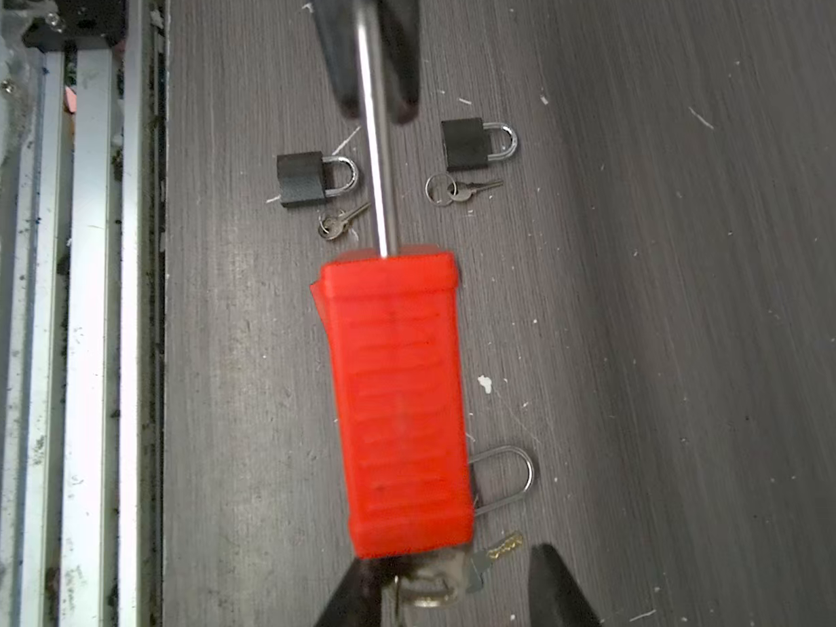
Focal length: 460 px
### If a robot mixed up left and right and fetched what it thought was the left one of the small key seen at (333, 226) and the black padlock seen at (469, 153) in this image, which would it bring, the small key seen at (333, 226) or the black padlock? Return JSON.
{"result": "the black padlock"}

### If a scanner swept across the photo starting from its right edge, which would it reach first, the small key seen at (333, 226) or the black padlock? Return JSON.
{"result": "the black padlock"}

